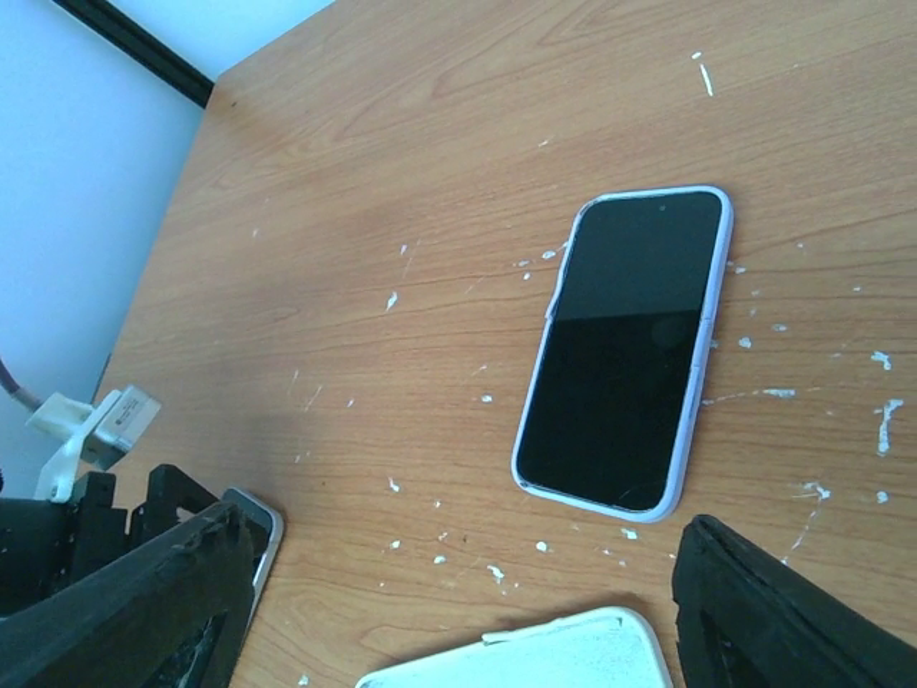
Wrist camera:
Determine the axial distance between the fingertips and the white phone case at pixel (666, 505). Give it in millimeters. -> 91 millimeters or so.
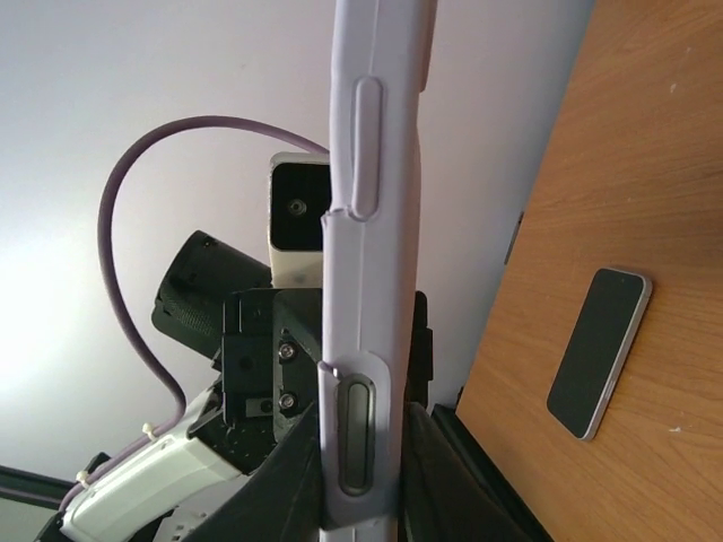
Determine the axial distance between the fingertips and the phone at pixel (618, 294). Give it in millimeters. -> 254 millimeters or so.
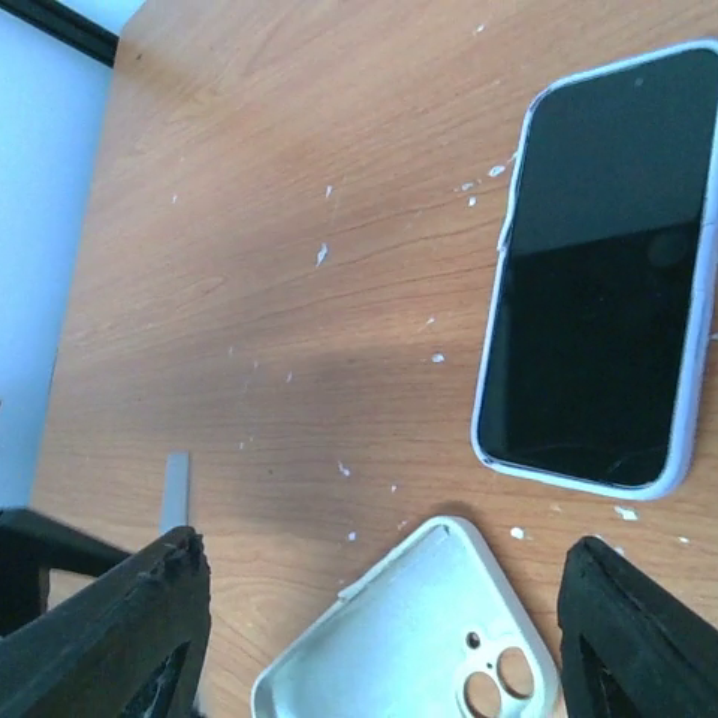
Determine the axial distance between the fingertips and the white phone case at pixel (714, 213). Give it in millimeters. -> 108 millimeters or so.
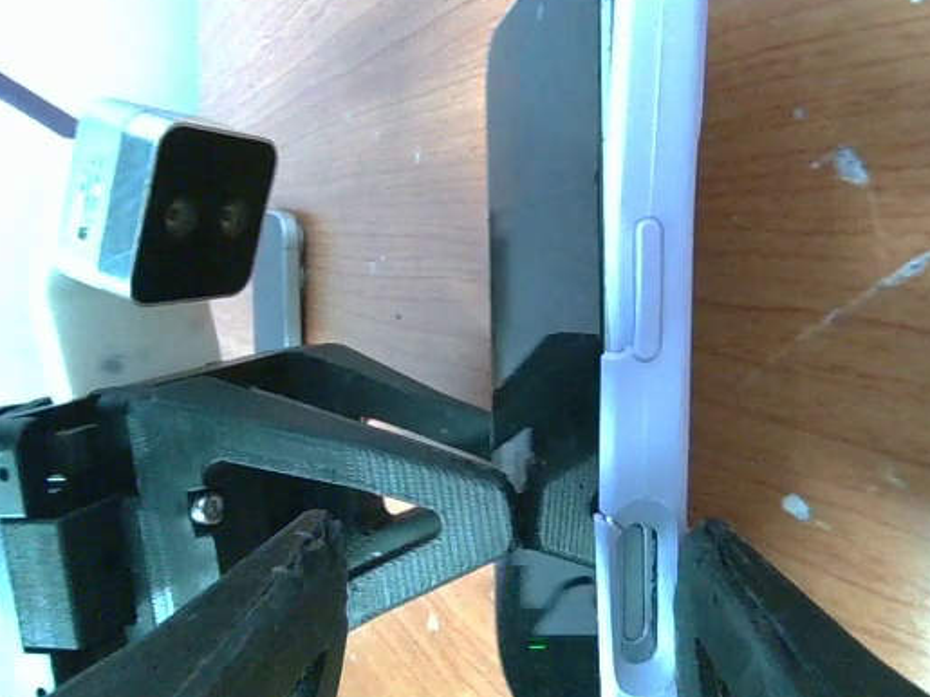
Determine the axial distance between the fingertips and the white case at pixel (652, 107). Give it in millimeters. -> 19 millimeters or so.
